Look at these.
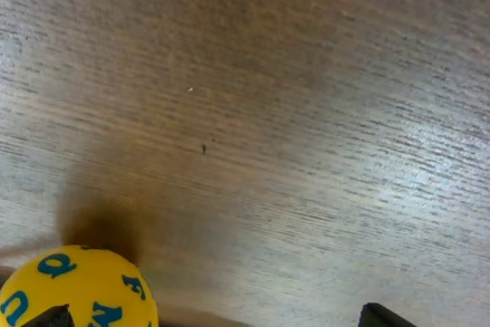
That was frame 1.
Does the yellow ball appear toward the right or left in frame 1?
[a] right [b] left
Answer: [b]
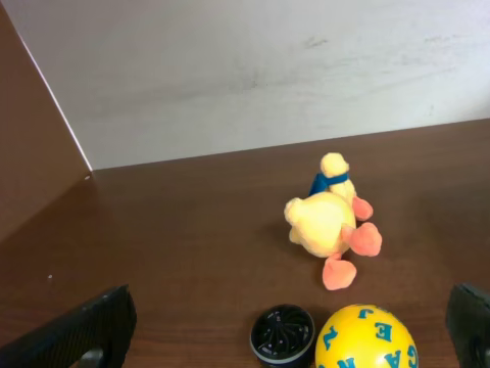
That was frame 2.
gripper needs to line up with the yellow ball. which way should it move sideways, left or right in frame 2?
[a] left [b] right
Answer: [b]
